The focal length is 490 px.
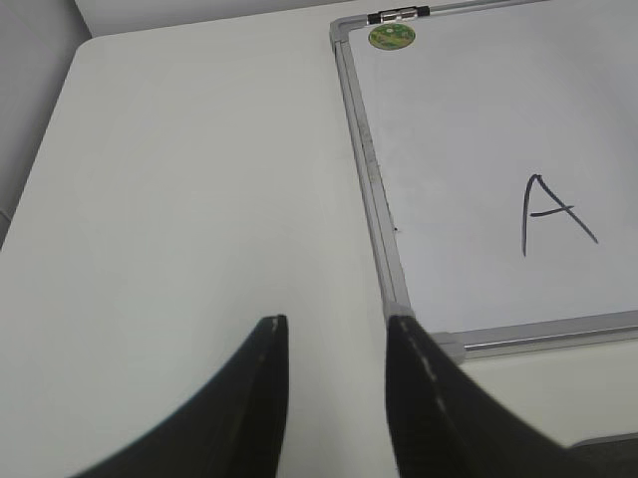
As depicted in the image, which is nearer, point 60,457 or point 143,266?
point 60,457

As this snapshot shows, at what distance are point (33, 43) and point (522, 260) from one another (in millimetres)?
600

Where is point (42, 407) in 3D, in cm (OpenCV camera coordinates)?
(-19.9, 13.3, 35.6)

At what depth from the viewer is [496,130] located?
1.564 feet

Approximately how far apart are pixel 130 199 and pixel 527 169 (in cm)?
37.3

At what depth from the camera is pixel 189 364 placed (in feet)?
1.198

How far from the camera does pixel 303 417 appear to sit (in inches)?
13.11

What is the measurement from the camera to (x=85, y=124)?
1.829 feet

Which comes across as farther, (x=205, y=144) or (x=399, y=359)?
(x=205, y=144)

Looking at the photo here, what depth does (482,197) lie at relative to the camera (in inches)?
16.87

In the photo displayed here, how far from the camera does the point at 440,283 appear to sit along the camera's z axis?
0.381 meters

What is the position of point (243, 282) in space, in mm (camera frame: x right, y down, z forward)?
(-62, 49, 406)

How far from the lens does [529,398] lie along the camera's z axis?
0.327m

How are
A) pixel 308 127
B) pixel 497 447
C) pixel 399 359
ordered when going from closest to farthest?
pixel 497 447, pixel 399 359, pixel 308 127

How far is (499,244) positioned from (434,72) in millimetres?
236

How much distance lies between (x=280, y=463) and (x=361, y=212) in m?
0.214

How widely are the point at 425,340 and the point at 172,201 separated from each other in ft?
1.322

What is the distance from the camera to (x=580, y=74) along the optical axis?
51.4 cm

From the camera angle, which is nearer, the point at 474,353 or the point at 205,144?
the point at 474,353

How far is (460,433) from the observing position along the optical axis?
71 millimetres

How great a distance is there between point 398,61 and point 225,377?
531mm

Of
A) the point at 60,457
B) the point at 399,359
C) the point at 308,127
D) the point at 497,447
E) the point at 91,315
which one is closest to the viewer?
the point at 497,447

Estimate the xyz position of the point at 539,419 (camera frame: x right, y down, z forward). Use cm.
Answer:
(14.2, 12.7, 31.9)
